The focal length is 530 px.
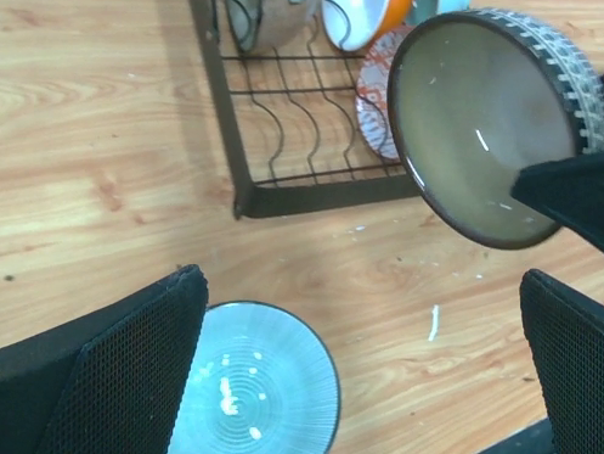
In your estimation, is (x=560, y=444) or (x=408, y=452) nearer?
(x=560, y=444)

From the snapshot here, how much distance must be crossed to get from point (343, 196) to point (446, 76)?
0.200 meters

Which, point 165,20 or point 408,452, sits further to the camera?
point 165,20

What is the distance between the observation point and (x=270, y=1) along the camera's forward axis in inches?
16.27

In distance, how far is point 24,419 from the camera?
0.254 ft

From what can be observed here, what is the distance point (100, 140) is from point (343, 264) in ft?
0.735

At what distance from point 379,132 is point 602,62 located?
420 mm

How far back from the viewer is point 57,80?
0.456 meters

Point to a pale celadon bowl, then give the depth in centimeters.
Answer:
(253, 401), 34.1 centimeters

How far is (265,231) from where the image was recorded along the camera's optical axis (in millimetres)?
450

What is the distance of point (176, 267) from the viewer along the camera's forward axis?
1.374 feet

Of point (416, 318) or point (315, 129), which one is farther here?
point (315, 129)

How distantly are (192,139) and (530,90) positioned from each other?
1.067ft

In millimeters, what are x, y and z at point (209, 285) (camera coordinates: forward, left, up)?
(419, 70, -45)

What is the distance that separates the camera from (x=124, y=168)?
44.0 centimetres

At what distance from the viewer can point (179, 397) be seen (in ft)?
0.444

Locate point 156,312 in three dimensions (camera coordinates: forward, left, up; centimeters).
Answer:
(12.0, 3.1, -1.9)

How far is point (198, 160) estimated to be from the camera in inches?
18.12
